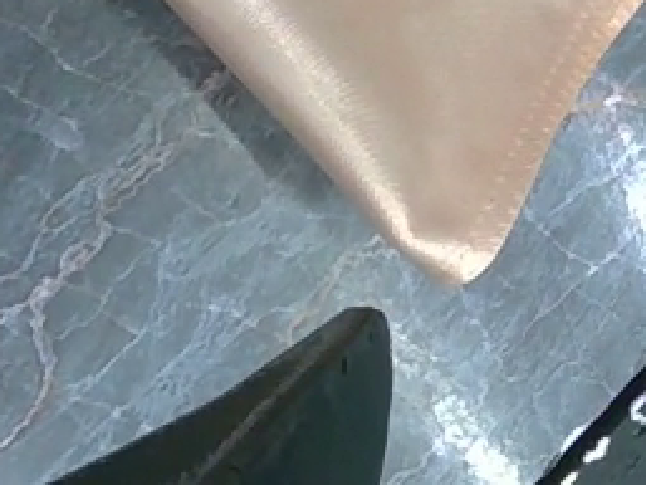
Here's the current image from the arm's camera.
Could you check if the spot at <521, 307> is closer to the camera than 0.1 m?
No
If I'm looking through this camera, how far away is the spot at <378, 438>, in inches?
Approximately 5.7 in
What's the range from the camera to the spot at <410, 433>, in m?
Approximately 0.248 m
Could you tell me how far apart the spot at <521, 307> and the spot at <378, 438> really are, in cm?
Approximately 11.6 cm
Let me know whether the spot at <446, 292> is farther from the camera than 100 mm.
Yes
